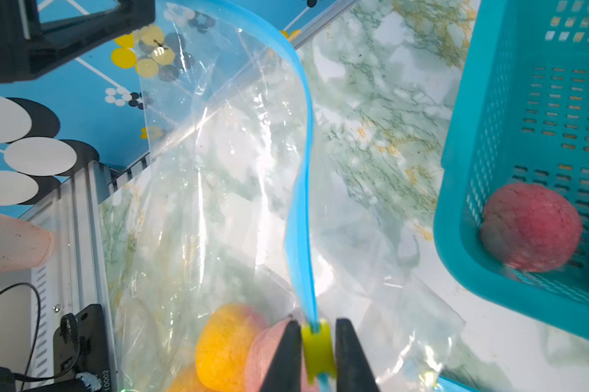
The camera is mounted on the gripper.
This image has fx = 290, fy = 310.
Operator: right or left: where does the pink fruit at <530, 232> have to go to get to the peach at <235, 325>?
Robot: Left
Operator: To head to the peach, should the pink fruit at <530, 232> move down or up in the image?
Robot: Down
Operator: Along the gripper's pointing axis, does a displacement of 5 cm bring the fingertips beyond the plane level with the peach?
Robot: No
